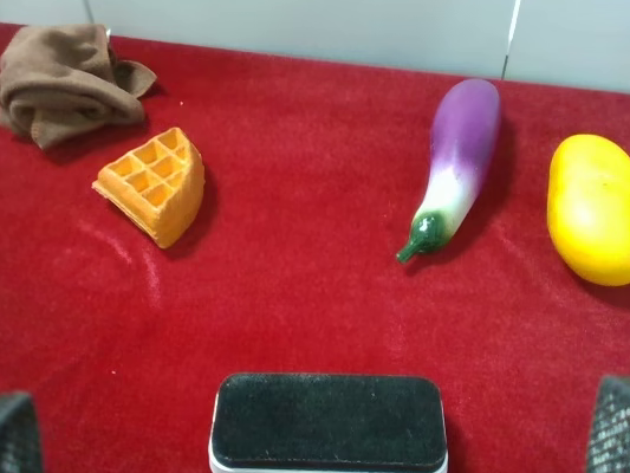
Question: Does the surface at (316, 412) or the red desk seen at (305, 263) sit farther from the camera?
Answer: red desk seen at (305, 263)

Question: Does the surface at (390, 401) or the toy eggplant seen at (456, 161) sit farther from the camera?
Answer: toy eggplant seen at (456, 161)

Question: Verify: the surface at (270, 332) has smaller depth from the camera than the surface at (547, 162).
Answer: Yes.

